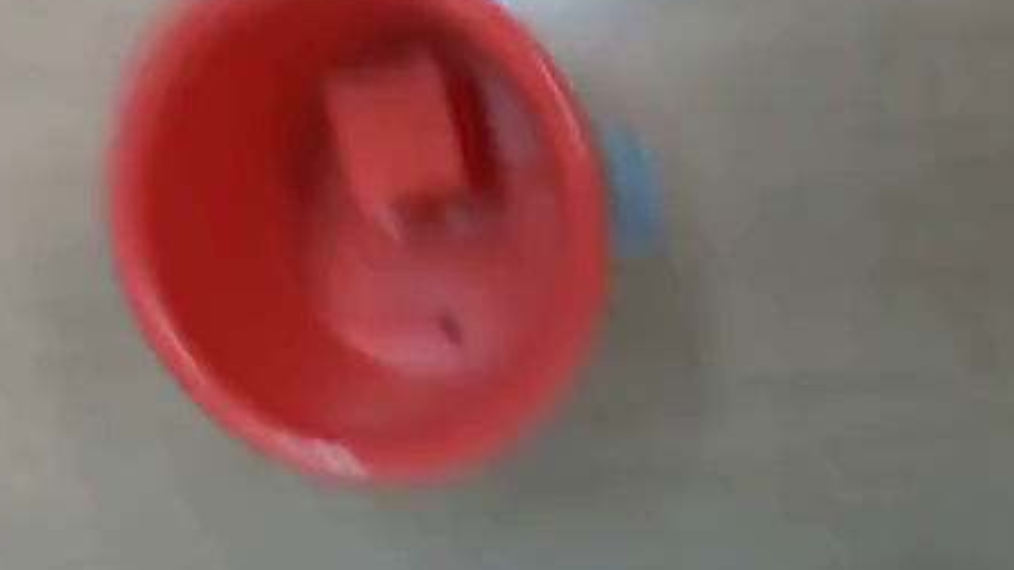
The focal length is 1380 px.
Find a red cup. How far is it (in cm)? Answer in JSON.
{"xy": [361, 182], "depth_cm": 29.6}
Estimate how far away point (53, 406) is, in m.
0.360
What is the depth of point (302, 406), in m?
0.280
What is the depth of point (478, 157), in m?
0.311
